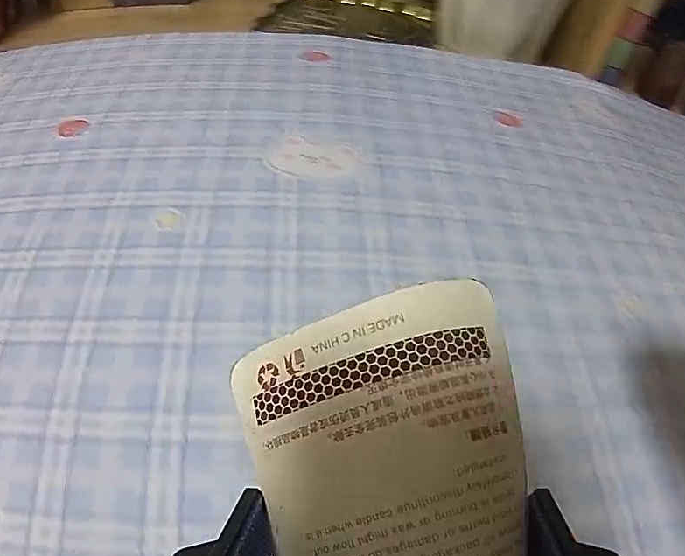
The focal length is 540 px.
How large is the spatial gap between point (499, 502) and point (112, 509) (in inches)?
6.40

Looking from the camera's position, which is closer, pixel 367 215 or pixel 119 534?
pixel 119 534

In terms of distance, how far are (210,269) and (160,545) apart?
0.477 ft

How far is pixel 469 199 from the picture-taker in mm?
353

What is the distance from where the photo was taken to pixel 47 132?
0.36 m

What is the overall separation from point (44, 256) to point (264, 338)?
143 mm

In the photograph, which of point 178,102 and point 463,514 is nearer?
point 463,514

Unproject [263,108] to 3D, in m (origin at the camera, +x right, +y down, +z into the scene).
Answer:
(-0.062, -0.131, 0.400)

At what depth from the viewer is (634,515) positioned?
210mm

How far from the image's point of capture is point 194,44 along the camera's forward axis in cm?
48.0

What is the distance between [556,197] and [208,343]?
0.882 ft

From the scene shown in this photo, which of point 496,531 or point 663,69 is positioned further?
point 663,69

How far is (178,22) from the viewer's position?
23.29 inches

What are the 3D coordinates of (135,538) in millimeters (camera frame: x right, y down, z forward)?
(-84, 98, 183)

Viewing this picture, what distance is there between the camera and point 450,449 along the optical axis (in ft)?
0.33

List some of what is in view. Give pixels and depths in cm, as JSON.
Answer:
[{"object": "cream printed paper pouch", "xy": [397, 477], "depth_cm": 10.0}, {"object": "blue checked table", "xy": [91, 267], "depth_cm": 27.4}]

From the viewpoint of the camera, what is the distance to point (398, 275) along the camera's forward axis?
11.60 inches

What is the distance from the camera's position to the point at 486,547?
93 mm
